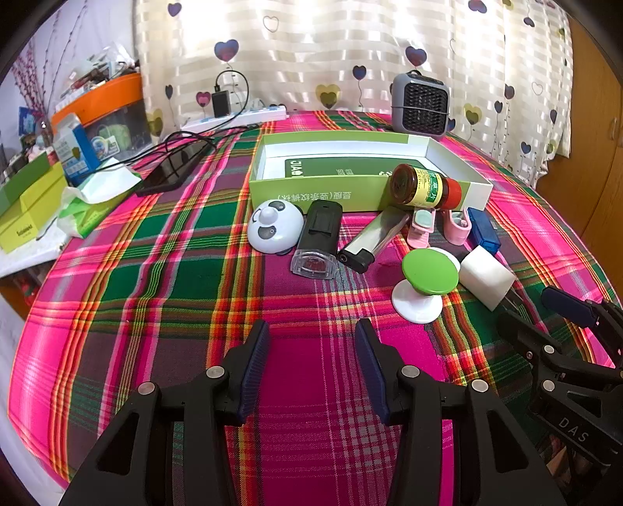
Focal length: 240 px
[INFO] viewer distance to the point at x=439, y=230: 18.7 cm
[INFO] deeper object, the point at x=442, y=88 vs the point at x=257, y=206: the point at x=442, y=88
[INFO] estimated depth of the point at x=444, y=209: 17.4 cm
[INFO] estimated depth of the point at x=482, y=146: 60.5 cm
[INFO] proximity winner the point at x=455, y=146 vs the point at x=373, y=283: the point at x=373, y=283
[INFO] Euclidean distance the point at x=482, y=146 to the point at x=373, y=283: 83.7 cm
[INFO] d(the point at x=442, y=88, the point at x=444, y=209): 33.8 cm
